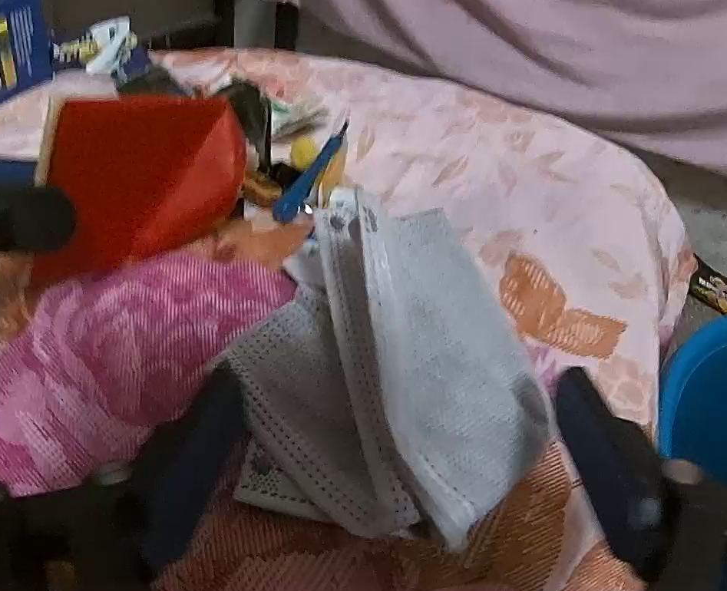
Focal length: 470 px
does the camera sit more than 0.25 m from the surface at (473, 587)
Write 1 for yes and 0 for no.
0
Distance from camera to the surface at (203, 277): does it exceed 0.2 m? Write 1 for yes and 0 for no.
0
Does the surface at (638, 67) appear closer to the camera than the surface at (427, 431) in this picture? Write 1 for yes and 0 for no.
0
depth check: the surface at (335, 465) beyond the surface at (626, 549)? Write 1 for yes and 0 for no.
1
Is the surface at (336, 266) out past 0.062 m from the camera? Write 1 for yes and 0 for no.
1
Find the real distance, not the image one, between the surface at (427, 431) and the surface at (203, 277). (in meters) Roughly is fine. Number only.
0.10
